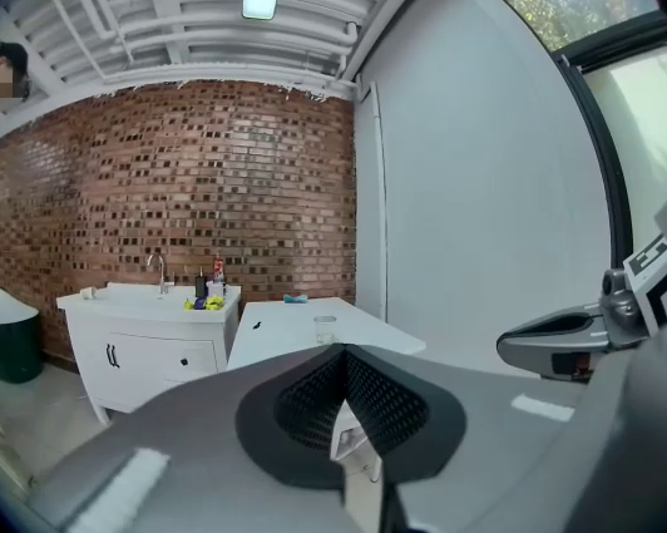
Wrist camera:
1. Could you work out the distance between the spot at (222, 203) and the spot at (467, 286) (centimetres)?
145.4 centimetres
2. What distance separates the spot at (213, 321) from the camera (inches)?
29.1 inches
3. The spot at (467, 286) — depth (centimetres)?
61.8 centimetres
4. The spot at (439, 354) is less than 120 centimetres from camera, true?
yes
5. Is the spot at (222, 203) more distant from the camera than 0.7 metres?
yes
